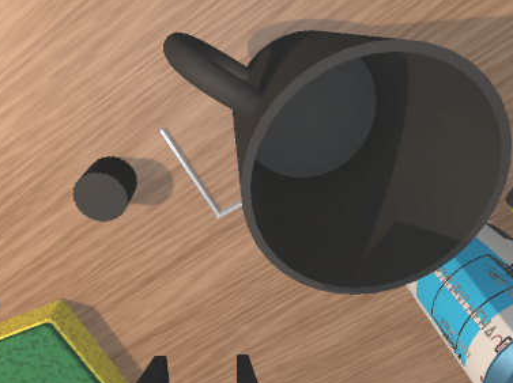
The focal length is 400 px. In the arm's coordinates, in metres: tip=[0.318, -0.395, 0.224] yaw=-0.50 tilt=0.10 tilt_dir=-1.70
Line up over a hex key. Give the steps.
Hex key: at (195, 178)
Where the gripper would land: (214, 161)
Error right in the image ≈ -0.012 m
Error up in the image ≈ -0.010 m
Image right, in the arm's axes = (cos(yaw), sin(yaw)) = (cos(-0.50), sin(-0.50)) = (0.878, -0.479)
Image up, in the arm's axes = (-sin(yaw), cos(yaw)) = (0.479, 0.878)
Move = error right · image right + error up · image up = -0.012 · (0.878, -0.479) + (-0.010) · (0.479, 0.878) = (-0.015, -0.003) m
New position = tip + move = (0.318, -0.395) + (-0.015, -0.003) = (0.303, -0.398) m
Distance to move = √((-0.015)² + (-0.003)²) = 0.015 m
Lined up already (within 0.02 m)? 0.015 < 0.02, so yes
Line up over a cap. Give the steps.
Cap: at (105, 189)
Where the gripper would land: (214, 161)
Error right in the image ≈ -0.058 m
Error up in the image ≈ -0.005 m
Image right, in the arm's axes = (cos(yaw), sin(yaw)) = (cos(-0.50), sin(-0.50)) = (0.878, -0.479)
Image up, in the arm's axes = (-sin(yaw), cos(yaw)) = (0.479, 0.878)
Move = error right · image right + error up · image up = -0.058 · (0.878, -0.479) + (-0.005) · (0.479, 0.878) = (-0.053, 0.023) m
New position = tip + move = (0.318, -0.395) + (-0.053, 0.023) = (0.265, -0.372) m
Distance to move = √((-0.053)² + 0.023²) = 0.058 m
Lined up already (within 0.02 m)? 0.058 ≥ 0.02, so no
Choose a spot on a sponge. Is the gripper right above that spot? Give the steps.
Sponge: at (46, 376)
Where the gripper would land: (214, 161)
Error right in the image ≈ -0.119 m
Error up in the image ≈ -0.139 m
Image right, in the arm's axes = (cos(yaw), sin(yaw)) = (cos(-0.50), sin(-0.50)) = (0.878, -0.479)
Image up, in the arm's axes = (-sin(yaw), cos(yaw)) = (0.479, 0.878)
Move = error right · image right + error up · image up = -0.119 · (0.878, -0.479) + (-0.139) · (0.479, 0.878) = (-0.171, -0.065) m
New position = tip + move = (0.318, -0.395) + (-0.171, -0.065) = (0.147, -0.460) m
Distance to move = √((-0.171)² + (-0.065)²) = 0.183 m
Lined up (within 0.02 m)? 0.183 ≥ 0.02, so no
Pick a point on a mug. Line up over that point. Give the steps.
Mug: at (357, 152)
Where the gripper would land: (214, 161)
Error right in the image ≈ 0.083 m
Error up in the image ≈ 0.004 m
Image right, in the arm's axes = (cos(yaw), sin(yaw)) = (cos(-0.50), sin(-0.50)) = (0.878, -0.479)
Image up, in the arm's axes = (-sin(yaw), cos(yaw)) = (0.479, 0.878)
Move = error right · image right + error up · image up = 0.083 · (0.878, -0.479) + 0.004 · (0.479, 0.878) = (0.075, -0.036) m
New position = tip + move = (0.318, -0.395) + (0.075, -0.036) = (0.393, -0.431) m
Distance to move = √(0.075² + (-0.036)²) = 0.083 m
Lined up already (within 0.02 m)? 0.083 ≥ 0.02, so no
